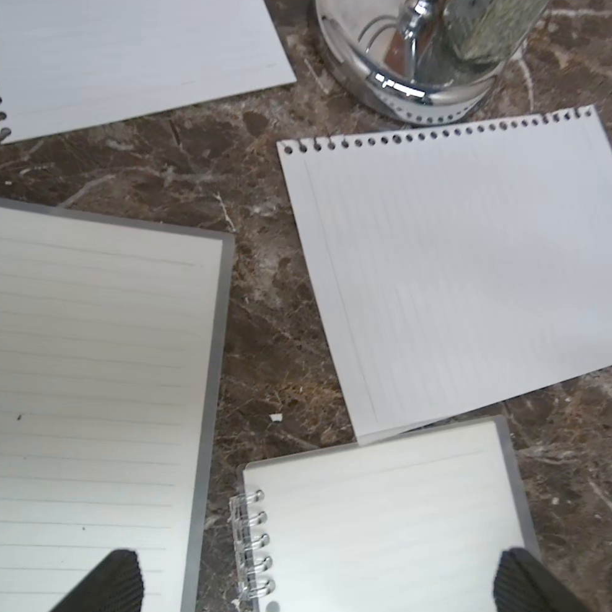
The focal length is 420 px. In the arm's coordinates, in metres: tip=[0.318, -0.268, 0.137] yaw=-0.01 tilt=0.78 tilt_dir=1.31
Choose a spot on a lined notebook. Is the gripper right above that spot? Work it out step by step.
Lined notebook: at (94, 45)
Spot straight below the gripper: (259, 516)
Offset right in the picture ≈ -0.106 m
Offset up in the picture ≈ 0.249 m
Picture right, in the arm's axes = (cos(yaw), sin(yaw)) = (cos(-0.01), sin(-0.01)) = (1.000, -0.010)
Picture up, in the arm's axes = (-sin(yaw), cos(yaw)) = (0.010, 1.000)
Move = offset right × picture right + offset up × picture up = -0.106 × (1.000, -0.010) + 0.249 × (0.010, 1.000) = (-0.104, 0.250) m
Goal = tip + move = (0.318, -0.268) + (-0.104, 0.250) = (0.214, -0.018) m
Length of the move = √((-0.104)² + 0.250²) = 0.271 m
Lined up (within 0.02 m)? 0.271 ≥ 0.02, so no
